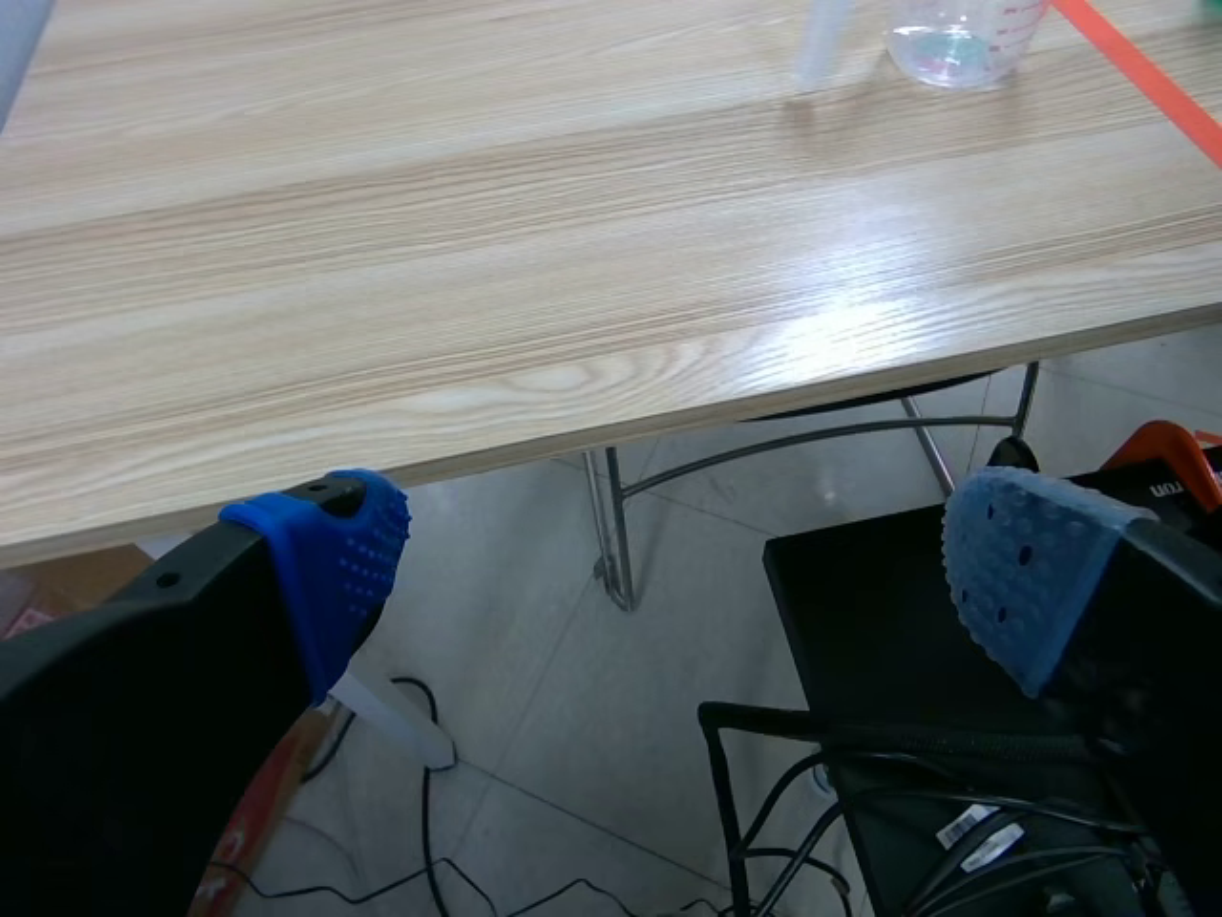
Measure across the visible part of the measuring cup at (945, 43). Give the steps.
True span ≈ 7.1 cm
Endpoints: (888, 43), (1028, 43)
Apparent span = 1028 - 888 = 140 px
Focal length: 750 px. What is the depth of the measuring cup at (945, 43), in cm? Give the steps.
Distance = focal length × true span / apparent span = 750 × 7.1 / 140 = 38.0 cm
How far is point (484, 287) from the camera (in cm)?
35.9
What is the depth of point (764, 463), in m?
1.155
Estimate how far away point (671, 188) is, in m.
0.389
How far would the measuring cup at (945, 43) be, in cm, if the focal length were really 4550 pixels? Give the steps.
Distance = focal length × true span / apparent span = 4550 × 7.1 / 140 = 230.8 cm
